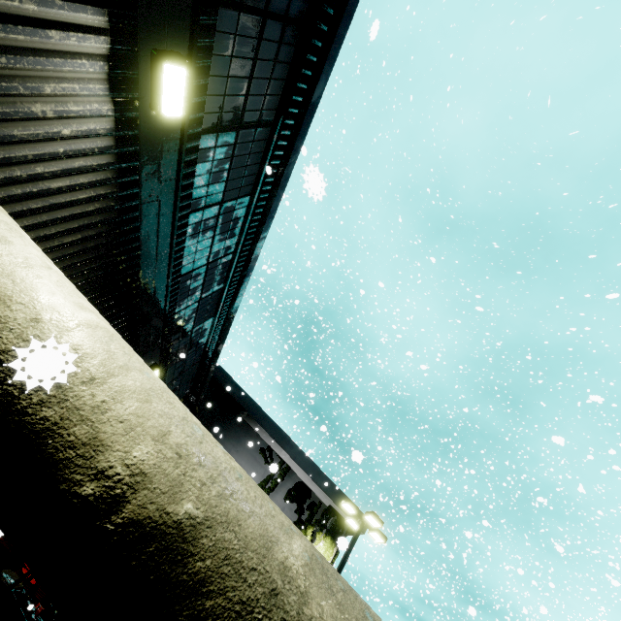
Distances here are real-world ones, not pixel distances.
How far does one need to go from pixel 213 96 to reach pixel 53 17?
5.53ft

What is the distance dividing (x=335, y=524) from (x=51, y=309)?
1777 cm

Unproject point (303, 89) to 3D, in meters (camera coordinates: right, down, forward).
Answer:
(-0.10, -3.09, 4.35)

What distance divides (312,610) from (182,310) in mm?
6025

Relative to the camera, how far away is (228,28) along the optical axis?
3090mm

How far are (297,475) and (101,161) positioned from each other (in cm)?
1749

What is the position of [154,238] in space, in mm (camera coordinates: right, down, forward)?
(-2114, -981, 4215)

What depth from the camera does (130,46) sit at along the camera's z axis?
2.45 m

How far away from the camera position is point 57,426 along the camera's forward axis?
1595 millimetres

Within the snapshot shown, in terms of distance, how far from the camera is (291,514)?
15.7 metres

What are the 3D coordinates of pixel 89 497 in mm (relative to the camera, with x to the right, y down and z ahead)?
(-1068, 904, 1502)

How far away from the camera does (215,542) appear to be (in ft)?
5.17

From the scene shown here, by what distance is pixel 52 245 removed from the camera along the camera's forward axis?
10.3 ft

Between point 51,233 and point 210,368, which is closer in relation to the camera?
point 51,233

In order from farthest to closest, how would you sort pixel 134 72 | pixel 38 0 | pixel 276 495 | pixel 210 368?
pixel 276 495 → pixel 210 368 → pixel 134 72 → pixel 38 0

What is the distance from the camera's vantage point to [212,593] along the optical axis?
4.80ft

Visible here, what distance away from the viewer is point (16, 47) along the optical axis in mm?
1986

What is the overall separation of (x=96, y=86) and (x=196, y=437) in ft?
9.20

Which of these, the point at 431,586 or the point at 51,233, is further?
the point at 431,586

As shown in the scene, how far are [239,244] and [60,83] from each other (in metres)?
4.09

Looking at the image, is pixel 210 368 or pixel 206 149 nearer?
pixel 206 149

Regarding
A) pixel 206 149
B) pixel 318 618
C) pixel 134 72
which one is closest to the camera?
pixel 318 618

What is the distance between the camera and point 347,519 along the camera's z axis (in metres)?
15.4
